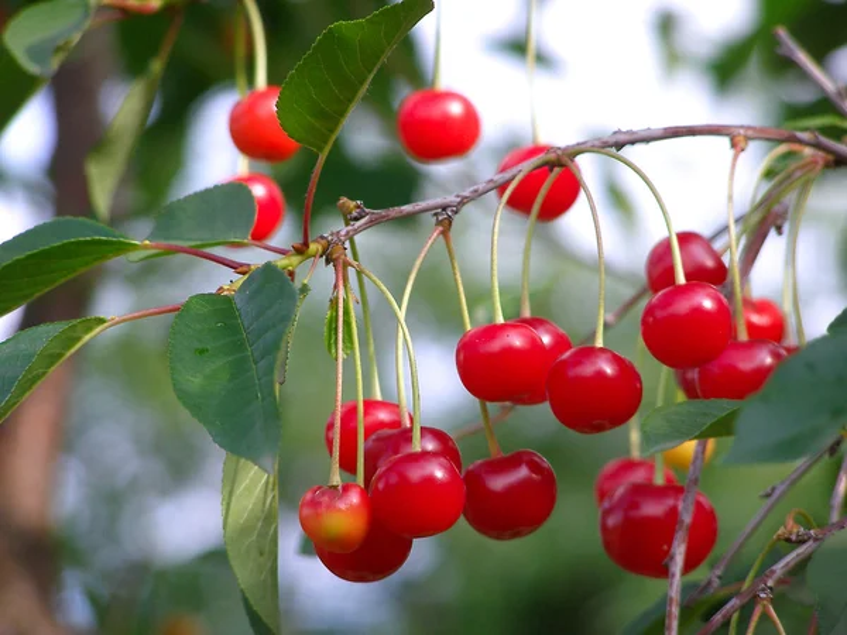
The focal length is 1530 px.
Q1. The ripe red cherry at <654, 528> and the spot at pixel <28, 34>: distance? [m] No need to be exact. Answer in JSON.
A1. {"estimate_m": 0.17}

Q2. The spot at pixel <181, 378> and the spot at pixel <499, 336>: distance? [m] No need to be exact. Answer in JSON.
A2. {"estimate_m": 0.06}

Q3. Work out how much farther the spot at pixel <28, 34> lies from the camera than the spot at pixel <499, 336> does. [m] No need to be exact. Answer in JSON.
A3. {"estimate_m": 0.07}

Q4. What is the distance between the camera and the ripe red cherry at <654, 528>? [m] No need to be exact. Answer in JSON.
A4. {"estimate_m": 0.29}

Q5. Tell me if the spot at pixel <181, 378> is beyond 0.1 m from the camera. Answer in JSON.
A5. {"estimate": true}

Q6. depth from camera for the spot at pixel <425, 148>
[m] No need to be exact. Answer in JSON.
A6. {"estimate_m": 0.38}

